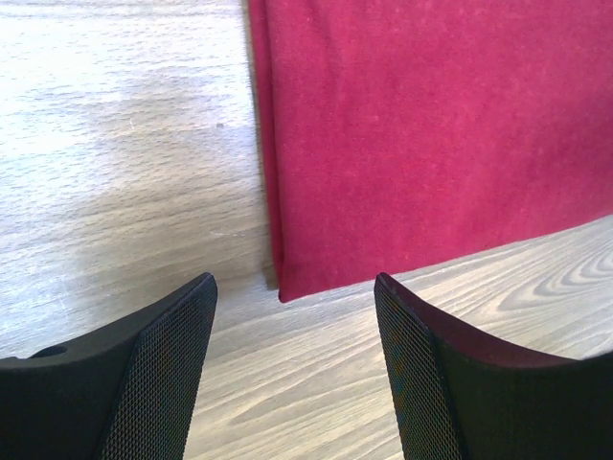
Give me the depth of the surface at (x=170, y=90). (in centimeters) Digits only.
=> 14.6
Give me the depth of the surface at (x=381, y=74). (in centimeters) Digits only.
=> 17.5
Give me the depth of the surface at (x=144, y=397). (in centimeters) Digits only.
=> 8.6
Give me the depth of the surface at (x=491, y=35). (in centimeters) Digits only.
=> 19.7
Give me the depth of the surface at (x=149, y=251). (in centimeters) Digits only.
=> 15.8
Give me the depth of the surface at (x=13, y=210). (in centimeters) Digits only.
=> 13.6
